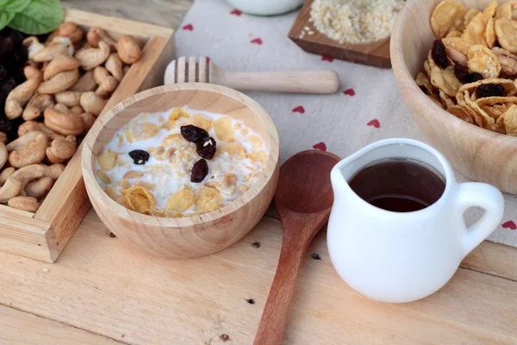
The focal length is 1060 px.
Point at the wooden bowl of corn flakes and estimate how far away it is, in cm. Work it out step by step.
Pixel: (182, 168)
Endpoints: (85, 184), (278, 153)
Apparent size = √((278 − 85)² + (184 − 153)²) = 195 px
Real size ≈ 12.4 cm
Distance from the camera = focal length × real size ÷ apparent size = 1060 × 12.4 ÷ 195 = 67.4 cm
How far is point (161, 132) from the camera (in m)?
0.70
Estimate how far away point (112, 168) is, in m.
0.68
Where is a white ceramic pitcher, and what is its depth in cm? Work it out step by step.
Pixel: (405, 235)
Endpoints: (329, 249), (503, 201)
Apparent size = √((503 − 329)² + (249 − 201)²) = 180 px
Real size ≈ 10.2 cm
Distance from the camera = focal length × real size ÷ apparent size = 1060 × 10.2 ÷ 180 = 60.1 cm
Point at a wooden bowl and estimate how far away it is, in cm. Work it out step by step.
Pixel: (185, 227)
Endpoints: (123, 239), (254, 101)
Apparent size = √((254 − 123)² + (239 − 101)²) = 190 px
Real size ≈ 11.7 cm
Distance from the camera = focal length × real size ÷ apparent size = 1060 × 11.7 ÷ 190 = 65.3 cm
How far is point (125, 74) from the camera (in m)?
0.75
